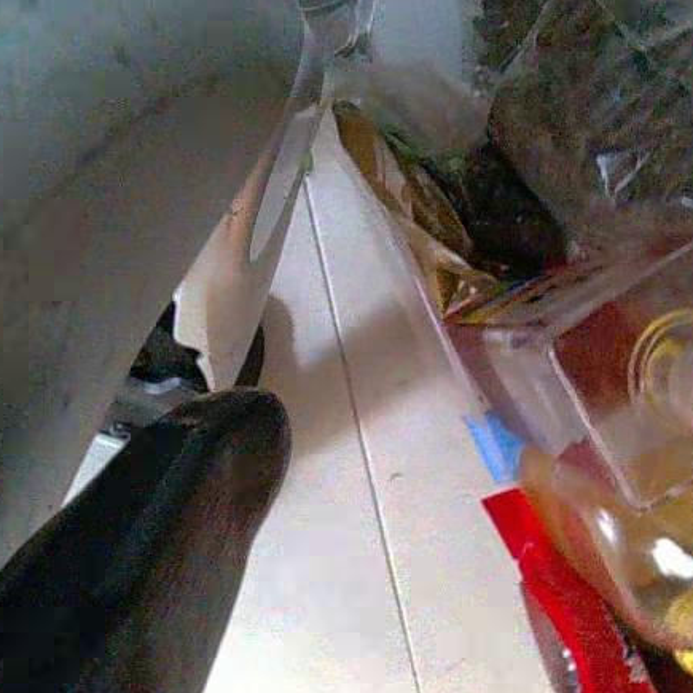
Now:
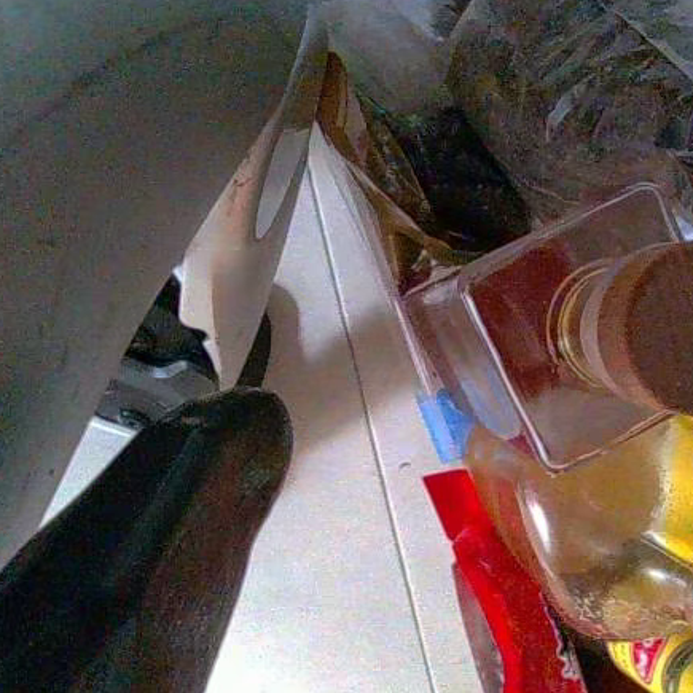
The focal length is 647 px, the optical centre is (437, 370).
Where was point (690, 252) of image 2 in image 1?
moved
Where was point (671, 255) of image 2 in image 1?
moved
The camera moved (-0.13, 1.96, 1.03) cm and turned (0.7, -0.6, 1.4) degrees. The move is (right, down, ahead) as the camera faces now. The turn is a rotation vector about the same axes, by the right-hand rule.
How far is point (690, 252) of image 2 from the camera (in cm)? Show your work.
Same point in image 1: it moved, so can't triangulate
Depth ≈ 9.9 cm
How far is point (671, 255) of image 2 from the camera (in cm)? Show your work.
Same point in image 1: it moved, so can't triangulate
Depth ≈ 9.9 cm
